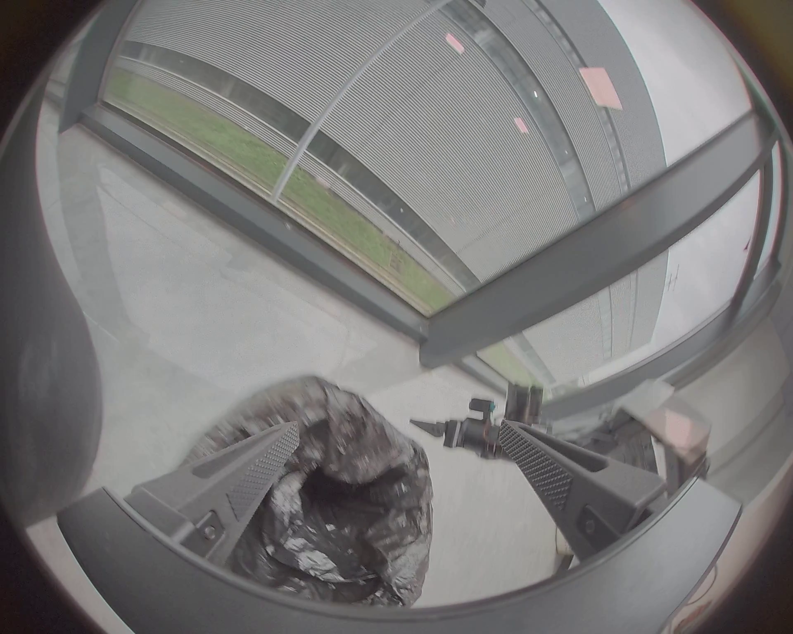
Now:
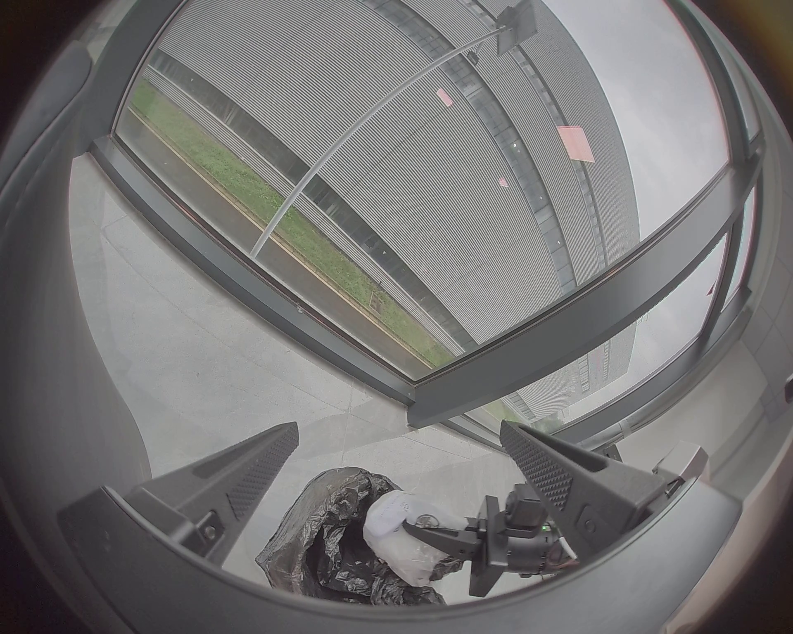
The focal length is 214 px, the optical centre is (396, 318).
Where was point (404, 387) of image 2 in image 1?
[418, 322]
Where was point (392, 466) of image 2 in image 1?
[399, 409]
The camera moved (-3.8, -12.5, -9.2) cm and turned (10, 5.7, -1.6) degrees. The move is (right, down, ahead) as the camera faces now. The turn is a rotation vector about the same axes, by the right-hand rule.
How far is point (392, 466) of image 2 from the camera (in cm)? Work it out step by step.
Same point in image 1: (399, 409)
Lens distortion: too large to triangulate
Depth by eye ≈ 57.0 cm
